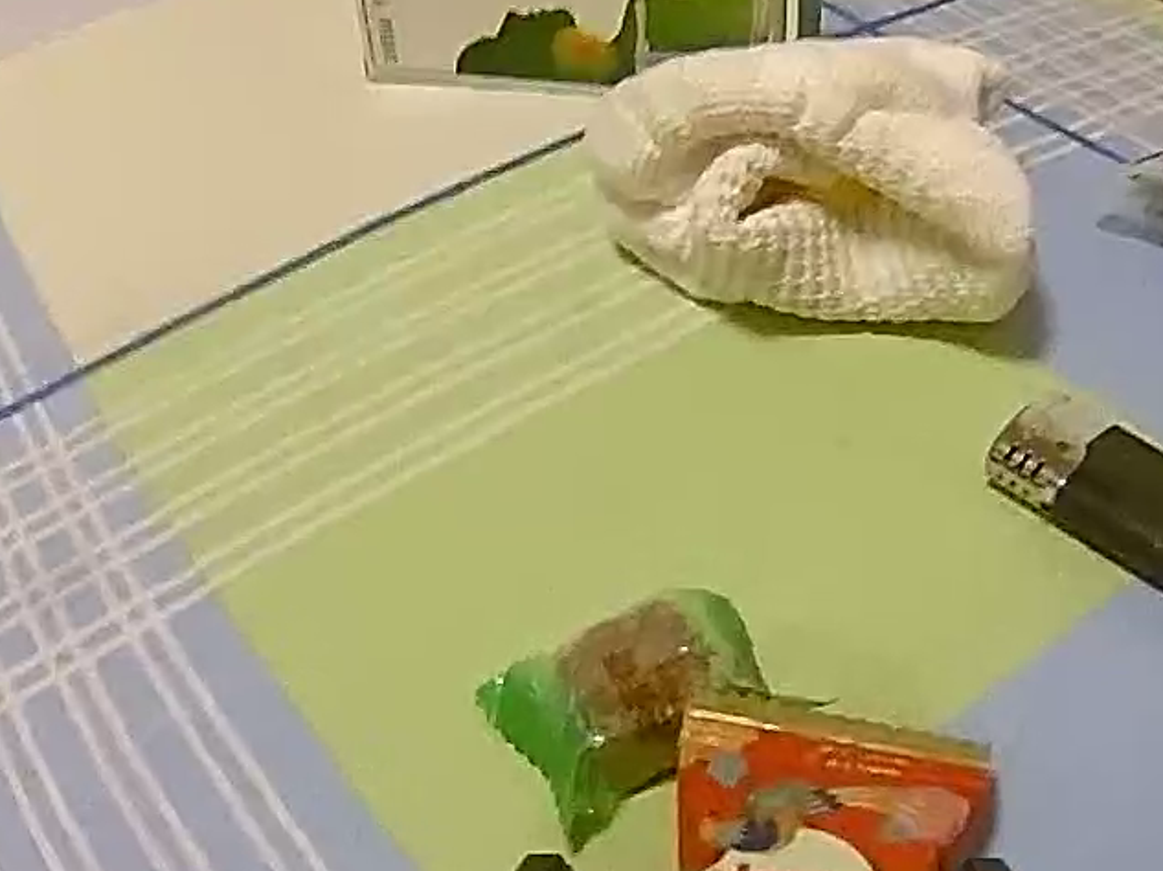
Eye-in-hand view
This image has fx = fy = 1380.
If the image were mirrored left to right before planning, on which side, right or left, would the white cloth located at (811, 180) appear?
left
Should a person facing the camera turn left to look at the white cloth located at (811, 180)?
yes
